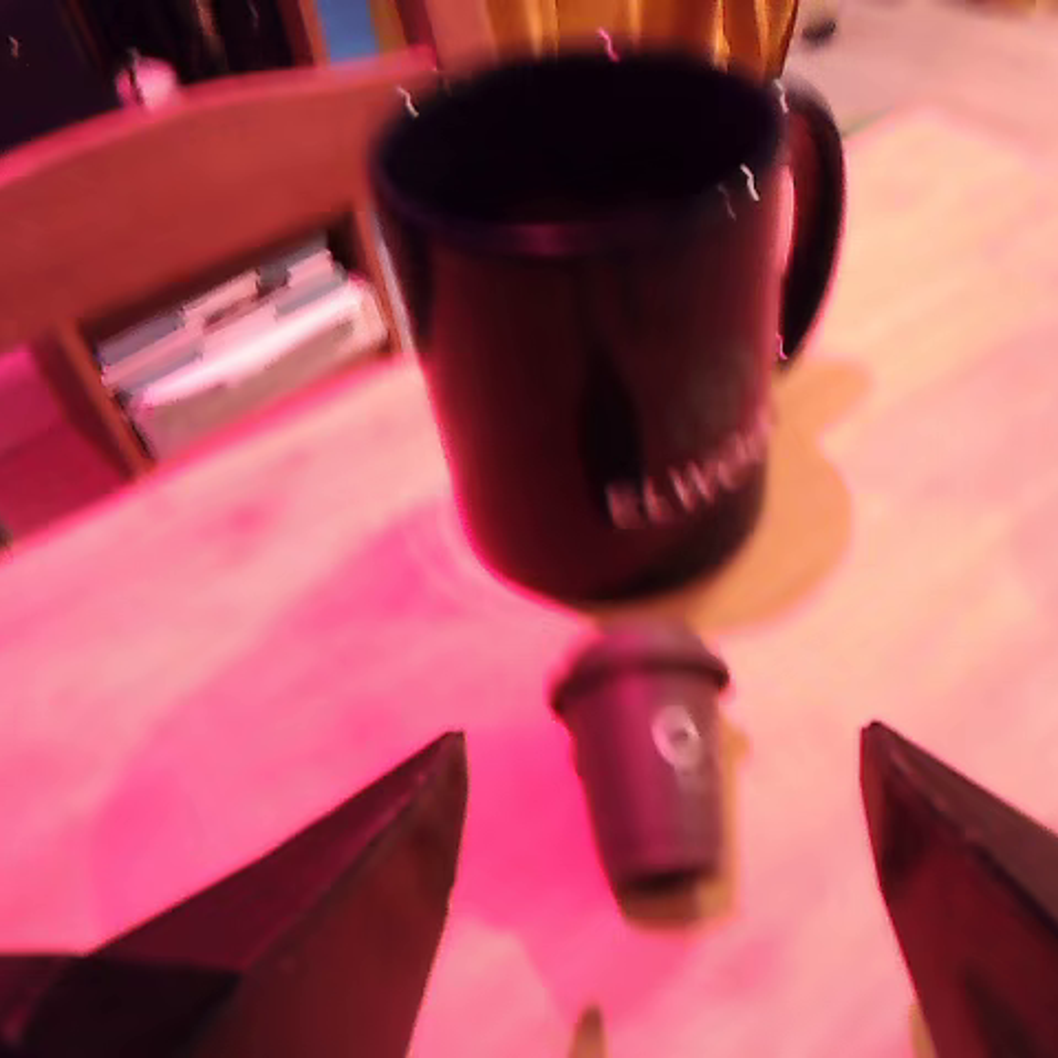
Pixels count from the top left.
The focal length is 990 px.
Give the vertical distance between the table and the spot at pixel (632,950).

0 mm

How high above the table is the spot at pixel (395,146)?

93 mm

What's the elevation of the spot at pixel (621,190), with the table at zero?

67 mm

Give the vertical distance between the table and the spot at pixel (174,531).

0 mm

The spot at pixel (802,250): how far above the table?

42 mm

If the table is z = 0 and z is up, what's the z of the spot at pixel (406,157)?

90 mm

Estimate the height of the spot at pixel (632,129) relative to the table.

81 mm

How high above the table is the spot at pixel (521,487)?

37 mm

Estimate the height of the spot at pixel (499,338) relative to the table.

76 mm

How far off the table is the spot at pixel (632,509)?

32 mm

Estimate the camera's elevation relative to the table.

185 mm

